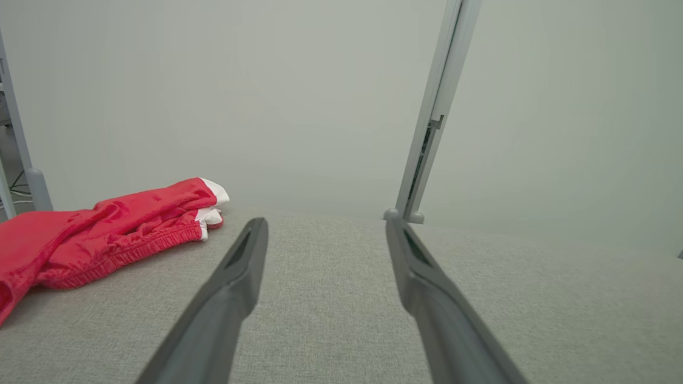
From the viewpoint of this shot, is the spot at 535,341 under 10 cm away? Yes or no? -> No
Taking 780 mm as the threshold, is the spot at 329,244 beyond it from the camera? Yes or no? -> No
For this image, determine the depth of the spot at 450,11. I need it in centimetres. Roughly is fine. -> About 62 cm from the camera.
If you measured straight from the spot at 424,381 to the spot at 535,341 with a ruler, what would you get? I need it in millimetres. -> Close to 125 mm.
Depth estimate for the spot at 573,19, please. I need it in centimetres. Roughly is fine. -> Its depth is about 63 cm.
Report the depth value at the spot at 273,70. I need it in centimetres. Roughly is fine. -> Somewhere near 65 cm.
